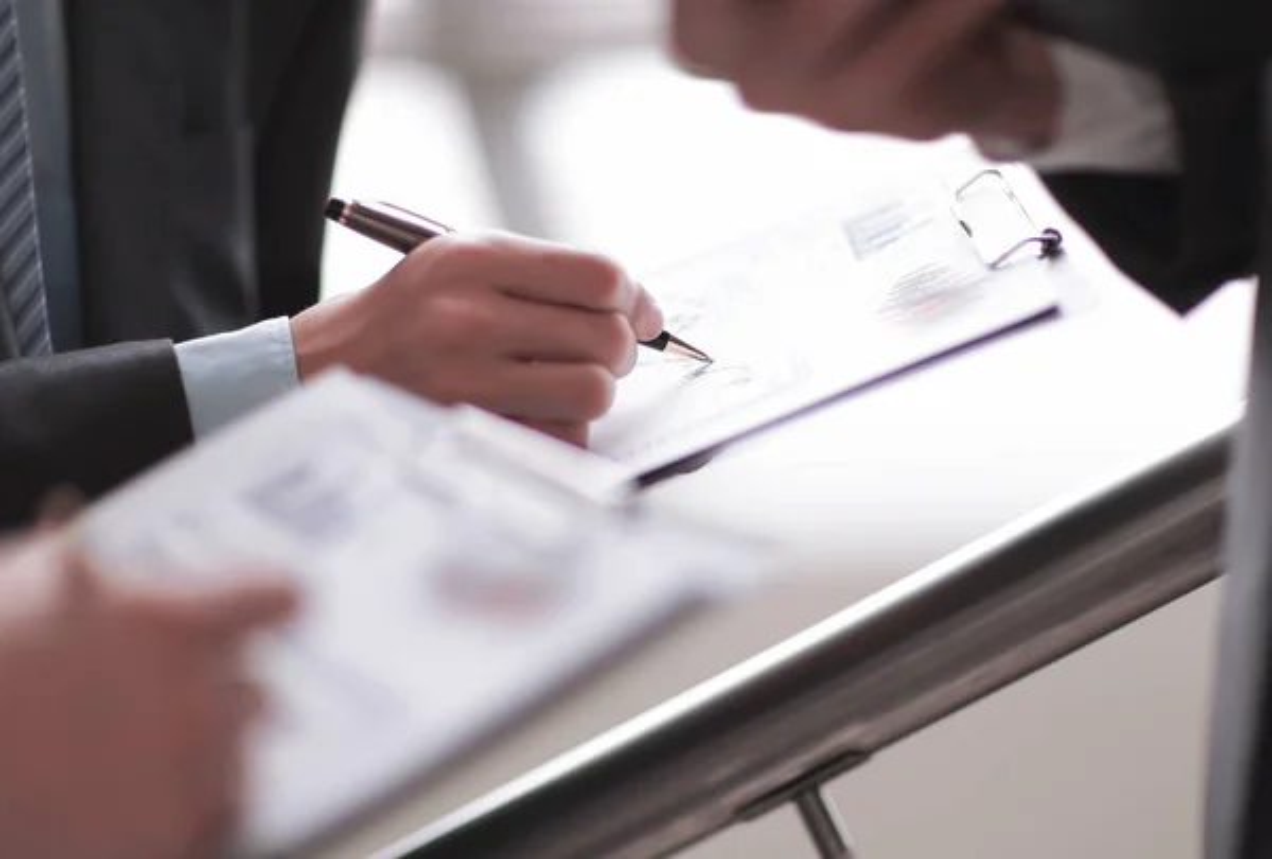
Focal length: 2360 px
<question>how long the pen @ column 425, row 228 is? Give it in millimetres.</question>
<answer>roughly 153 mm</answer>
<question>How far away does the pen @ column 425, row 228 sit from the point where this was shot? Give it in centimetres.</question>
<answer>roughly 87.5 cm</answer>
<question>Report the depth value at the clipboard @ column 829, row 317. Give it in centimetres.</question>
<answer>roughly 80.6 cm</answer>
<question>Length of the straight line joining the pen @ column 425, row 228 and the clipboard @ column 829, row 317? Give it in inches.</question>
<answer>roughly 6.5 in</answer>
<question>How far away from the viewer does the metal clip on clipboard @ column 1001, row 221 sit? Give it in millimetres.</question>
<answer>roughly 829 mm</answer>
